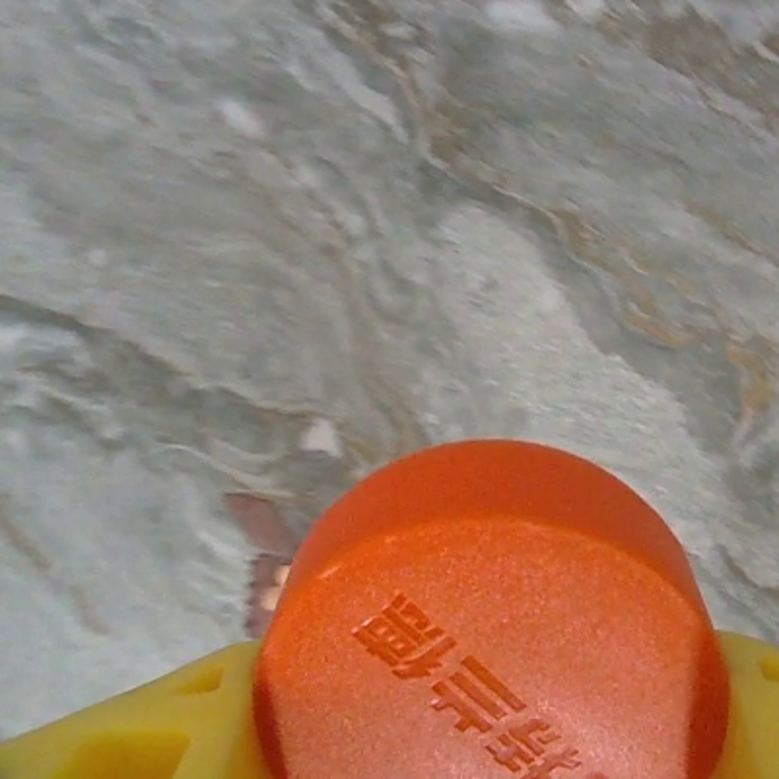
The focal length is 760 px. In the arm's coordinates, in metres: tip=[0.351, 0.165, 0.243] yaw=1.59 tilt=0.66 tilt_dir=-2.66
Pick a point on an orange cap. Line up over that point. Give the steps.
Orange cap: pixel (492, 678)
Going straight down, the gripper lands at: (489, 684)
Gap right in the image ≈ 0.005 m
Gap up in the image ≈ 0.004 m
Image right, in the arm's axes = (cos(yaw), sin(yaw)) = (cos(1.59), sin(1.59)) = (-0.019, 1.000)
Image up, in the arm's axes = (-sin(yaw), cos(yaw)) = (-1.000, -0.019)
Move = gap right · image right + gap up · image up = 0.005 · (-0.019, 1.000) + 0.004 · (-1.000, -0.019) = (-0.004, 0.005) m
Goal = tip + move = (0.351, 0.165) + (-0.004, 0.005) = (0.347, 0.170) m
Distance to move = √((-0.004)² + 0.005²) = 0.006 m
Lined up before the move (within 0.02 m)? 0.006 < 0.02, so yes
